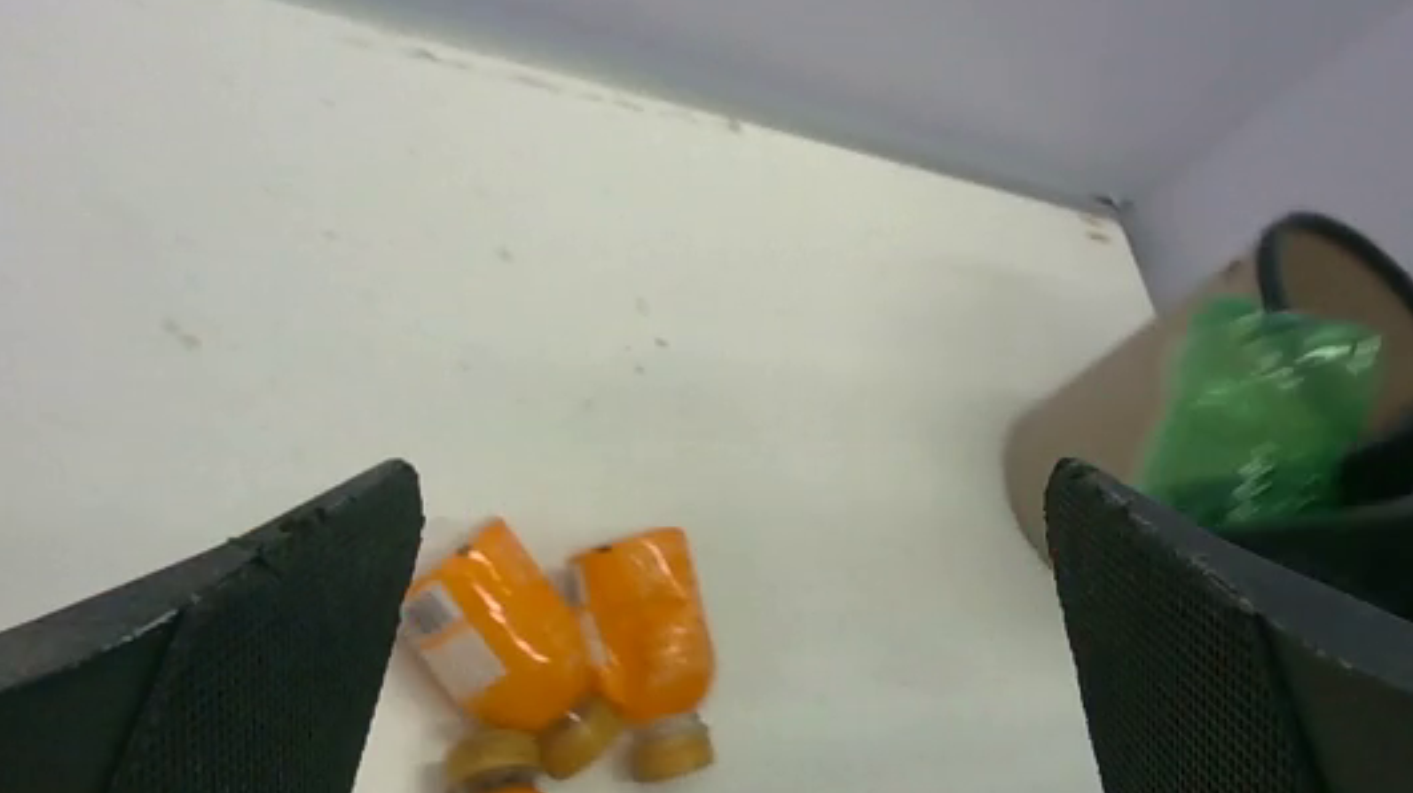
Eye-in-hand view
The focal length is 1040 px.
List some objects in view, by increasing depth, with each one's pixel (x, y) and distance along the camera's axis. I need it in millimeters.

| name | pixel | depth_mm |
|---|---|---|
| orange pill bottle | [488, 624] | 452 |
| orange pill bottle | [650, 645] | 497 |

